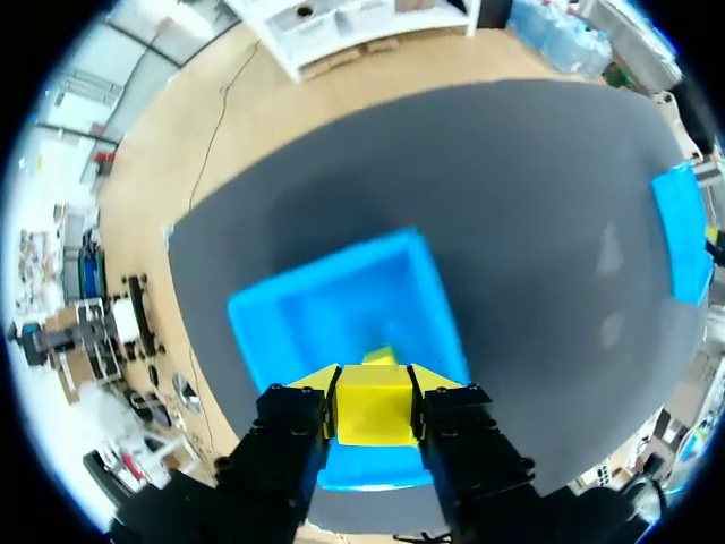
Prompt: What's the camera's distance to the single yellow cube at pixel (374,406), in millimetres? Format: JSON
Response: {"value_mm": 90}

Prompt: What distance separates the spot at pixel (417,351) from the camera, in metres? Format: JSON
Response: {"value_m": 0.225}

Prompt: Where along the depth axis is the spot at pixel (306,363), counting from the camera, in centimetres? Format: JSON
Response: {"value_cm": 24.2}

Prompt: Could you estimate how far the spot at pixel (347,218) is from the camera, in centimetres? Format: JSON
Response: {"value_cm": 23.0}

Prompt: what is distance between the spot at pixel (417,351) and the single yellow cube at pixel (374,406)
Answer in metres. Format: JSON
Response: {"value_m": 0.142}

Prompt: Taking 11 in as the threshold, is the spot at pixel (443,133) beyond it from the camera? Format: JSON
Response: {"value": false}

